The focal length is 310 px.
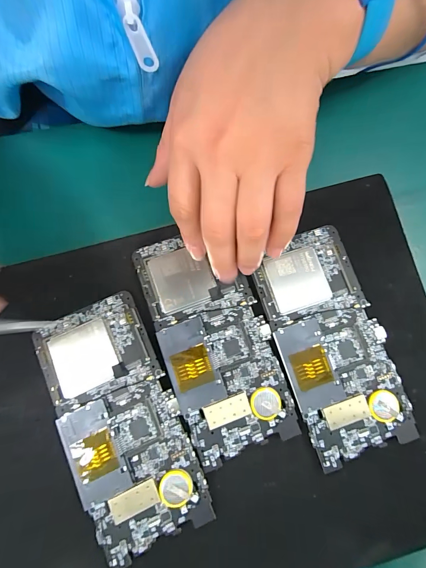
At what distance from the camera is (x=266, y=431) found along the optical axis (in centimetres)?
20.8

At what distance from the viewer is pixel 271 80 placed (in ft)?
0.451

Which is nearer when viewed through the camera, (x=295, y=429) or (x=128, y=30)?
(x=128, y=30)

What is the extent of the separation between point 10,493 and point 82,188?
8.64 inches

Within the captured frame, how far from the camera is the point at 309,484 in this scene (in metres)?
0.205

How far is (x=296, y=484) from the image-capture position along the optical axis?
205 mm

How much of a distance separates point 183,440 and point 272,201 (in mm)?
161

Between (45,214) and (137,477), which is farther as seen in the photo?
(45,214)

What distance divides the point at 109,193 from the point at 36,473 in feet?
0.677

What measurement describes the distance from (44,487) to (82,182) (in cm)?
22.1

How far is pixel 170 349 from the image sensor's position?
211 millimetres

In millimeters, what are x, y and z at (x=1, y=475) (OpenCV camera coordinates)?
(-139, 125, 211)

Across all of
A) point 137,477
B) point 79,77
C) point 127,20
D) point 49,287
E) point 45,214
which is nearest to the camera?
point 127,20

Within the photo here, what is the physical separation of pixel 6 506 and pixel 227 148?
10.24 inches

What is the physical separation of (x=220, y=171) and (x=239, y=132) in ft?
0.065

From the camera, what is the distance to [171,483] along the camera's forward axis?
7.86 inches

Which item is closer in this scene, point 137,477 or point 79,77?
point 79,77

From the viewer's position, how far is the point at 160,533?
0.195 metres

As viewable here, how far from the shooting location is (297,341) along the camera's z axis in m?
0.214

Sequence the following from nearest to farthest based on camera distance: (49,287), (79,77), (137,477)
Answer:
(79,77) → (137,477) → (49,287)

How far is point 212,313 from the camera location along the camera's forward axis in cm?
21.9

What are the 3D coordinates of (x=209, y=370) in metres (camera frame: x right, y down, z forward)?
(-0.002, 0.058, 0.210)

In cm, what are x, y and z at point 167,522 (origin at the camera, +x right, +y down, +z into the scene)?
(-2.8, 14.6, 19.6)
